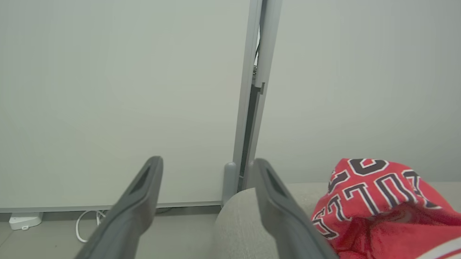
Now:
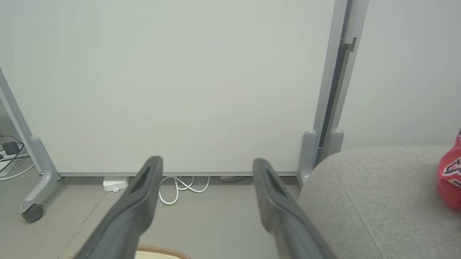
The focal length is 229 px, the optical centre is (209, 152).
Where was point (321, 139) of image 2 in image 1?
[241, 170]
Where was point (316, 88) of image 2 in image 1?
[233, 125]
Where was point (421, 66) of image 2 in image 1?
[319, 109]
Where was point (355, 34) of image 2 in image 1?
[264, 79]
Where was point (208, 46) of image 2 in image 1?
[126, 80]
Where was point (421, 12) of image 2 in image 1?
[316, 65]
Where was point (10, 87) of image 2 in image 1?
out of view
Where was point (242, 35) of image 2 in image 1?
[161, 73]
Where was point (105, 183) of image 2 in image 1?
[12, 220]
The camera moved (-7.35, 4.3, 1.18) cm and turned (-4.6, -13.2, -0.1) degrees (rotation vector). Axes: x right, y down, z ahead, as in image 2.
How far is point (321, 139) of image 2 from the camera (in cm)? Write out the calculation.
In image 1: (241, 170)
Lens distortion: small
Corrected for the turn = (241, 170) rotated by (4.6, 13.2, 0.1) degrees = (297, 152)
Shift in x = 297 - 321 = -24 px
Pixels from centre = 297 - 209 = 88 px
Depth = (focal length · move right - pixels from centre · move ahead) / shift = (229 · (-7.35) - 88 · 1.18) / (-24) = (-1683.15 - 103.84) / (-24) = -1786.99 / (-24) = 74.5 cm
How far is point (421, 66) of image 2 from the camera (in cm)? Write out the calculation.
In image 1: (319, 109)
Lens distortion: too large to triangulate
Estimated depth ≈ 57.1 cm
